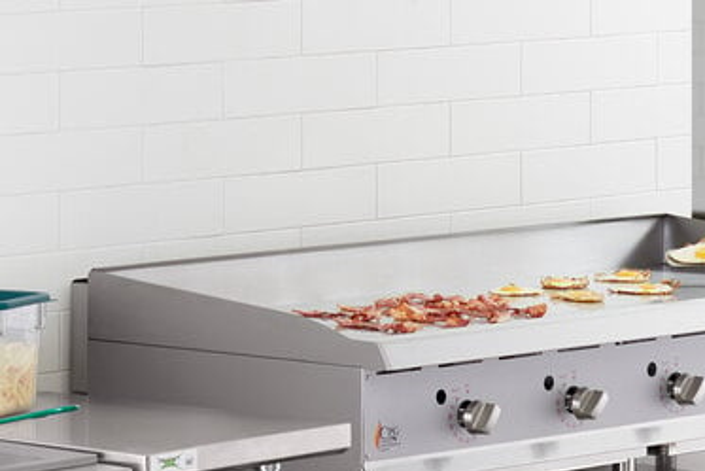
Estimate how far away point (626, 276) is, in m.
8.08
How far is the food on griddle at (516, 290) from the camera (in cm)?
783.0
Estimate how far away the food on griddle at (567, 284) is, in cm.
791.7
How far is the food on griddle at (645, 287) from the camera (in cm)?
788.8
